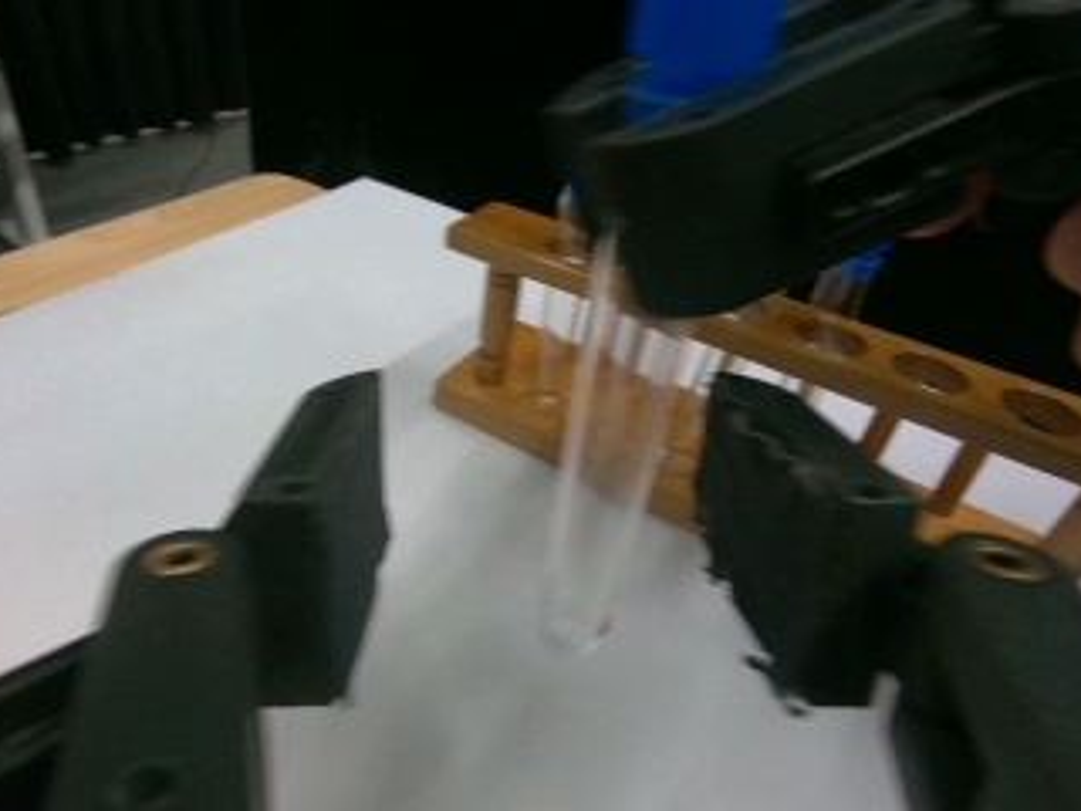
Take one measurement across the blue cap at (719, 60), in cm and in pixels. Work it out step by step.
True size ≈ 1.4 cm
Edges: (643, 60), (765, 60)
Size in the image = 765 - 643 = 122 px
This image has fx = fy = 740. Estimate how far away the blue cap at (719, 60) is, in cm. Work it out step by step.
Distance from the camera = focal length × true size / size in the image = 740 × 1.4 / 122 = 8.5 cm
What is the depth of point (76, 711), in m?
0.053
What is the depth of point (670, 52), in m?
0.090
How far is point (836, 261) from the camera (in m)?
0.087
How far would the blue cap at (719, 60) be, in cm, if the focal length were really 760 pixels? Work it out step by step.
Distance from the camera = focal length × true size / size in the image = 760 × 1.4 / 122 = 8.7 cm
